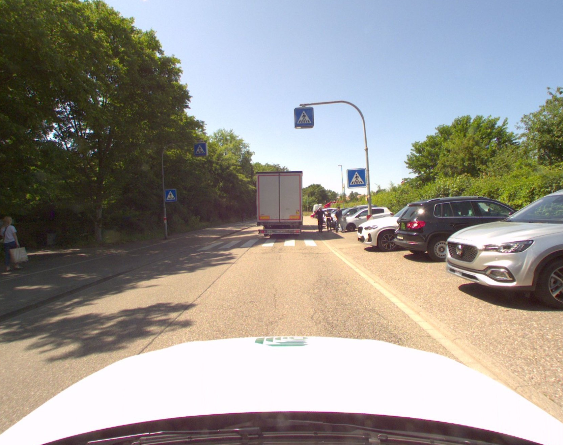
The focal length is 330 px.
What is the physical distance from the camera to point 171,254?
1390 centimetres

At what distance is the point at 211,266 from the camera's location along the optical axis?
31.5ft

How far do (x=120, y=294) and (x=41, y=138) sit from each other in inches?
328

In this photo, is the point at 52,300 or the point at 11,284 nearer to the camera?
the point at 52,300

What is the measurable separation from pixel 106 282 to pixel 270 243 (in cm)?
825

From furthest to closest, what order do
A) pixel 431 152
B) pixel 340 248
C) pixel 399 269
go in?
pixel 431 152
pixel 340 248
pixel 399 269

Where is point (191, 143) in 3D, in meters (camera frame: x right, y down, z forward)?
(-5.11, -4.45, 18.38)

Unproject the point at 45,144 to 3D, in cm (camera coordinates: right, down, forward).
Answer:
(-874, -286, 1191)

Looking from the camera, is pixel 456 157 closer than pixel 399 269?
No

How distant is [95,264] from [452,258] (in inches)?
425

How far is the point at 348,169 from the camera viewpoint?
14.2m

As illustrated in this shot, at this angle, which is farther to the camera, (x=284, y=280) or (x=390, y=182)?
(x=390, y=182)

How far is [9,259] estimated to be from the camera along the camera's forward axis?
975 centimetres

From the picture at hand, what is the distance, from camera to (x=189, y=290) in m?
6.92

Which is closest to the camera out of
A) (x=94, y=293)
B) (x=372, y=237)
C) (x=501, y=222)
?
(x=501, y=222)

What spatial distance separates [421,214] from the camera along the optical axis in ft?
28.9

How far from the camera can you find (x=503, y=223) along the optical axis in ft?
18.3

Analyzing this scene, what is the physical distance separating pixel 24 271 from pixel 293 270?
27.4ft

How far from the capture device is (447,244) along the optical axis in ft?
18.9

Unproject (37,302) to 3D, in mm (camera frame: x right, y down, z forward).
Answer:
(-4735, 1530, 6333)

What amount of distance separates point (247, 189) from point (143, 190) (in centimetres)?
3880

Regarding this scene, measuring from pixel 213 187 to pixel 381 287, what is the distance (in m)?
42.8

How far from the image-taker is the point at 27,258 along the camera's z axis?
10.0 metres
